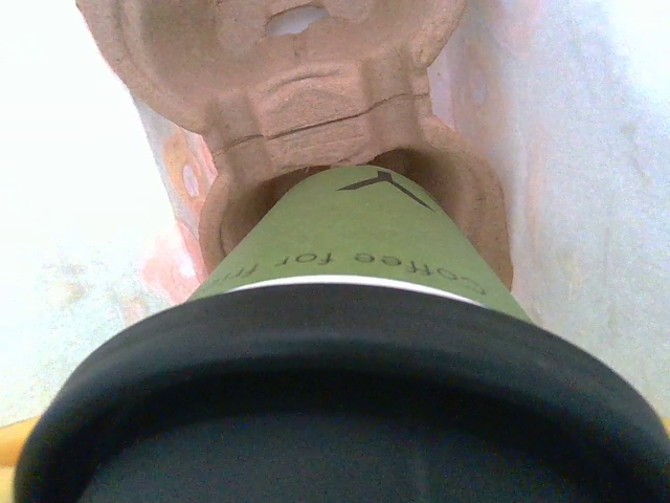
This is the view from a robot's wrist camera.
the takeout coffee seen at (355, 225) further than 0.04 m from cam Yep.
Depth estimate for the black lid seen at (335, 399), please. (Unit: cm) 4.9 cm.
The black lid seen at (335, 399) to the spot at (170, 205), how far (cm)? 17.9 cm.
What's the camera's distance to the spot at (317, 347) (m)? 0.048 m.
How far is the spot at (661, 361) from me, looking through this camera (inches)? 9.8 in.
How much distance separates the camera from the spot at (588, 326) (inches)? 9.3 in.
